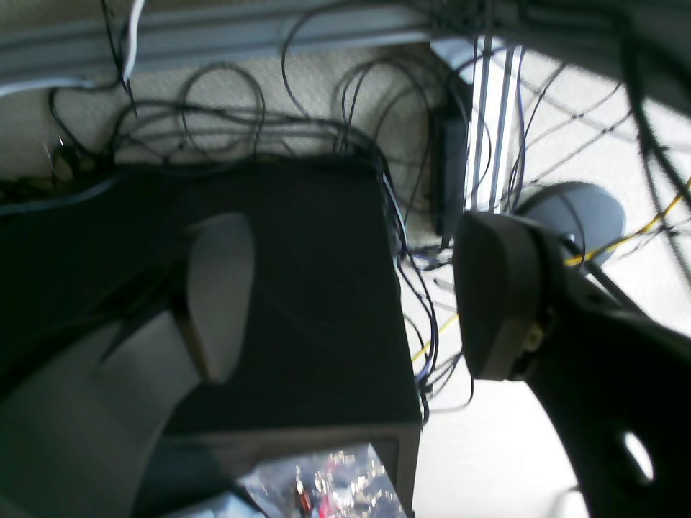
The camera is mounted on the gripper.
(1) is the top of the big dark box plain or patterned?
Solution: plain, just solid black
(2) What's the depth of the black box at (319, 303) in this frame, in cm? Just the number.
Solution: 33.4
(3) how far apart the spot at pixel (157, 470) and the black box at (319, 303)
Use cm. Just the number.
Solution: 16.6
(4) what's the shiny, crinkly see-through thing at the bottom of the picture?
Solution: a clear plastic bag
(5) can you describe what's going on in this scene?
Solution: the gripper's two dark fingers are held open over a cluttered spot with a big black box and lots of tangled thin cables. a shiny plastic bag with small colourful bits sits near the bottom, and metal rails run along the top. the right side is very bright, with a rounded grey object and a yellow cable showing against it.
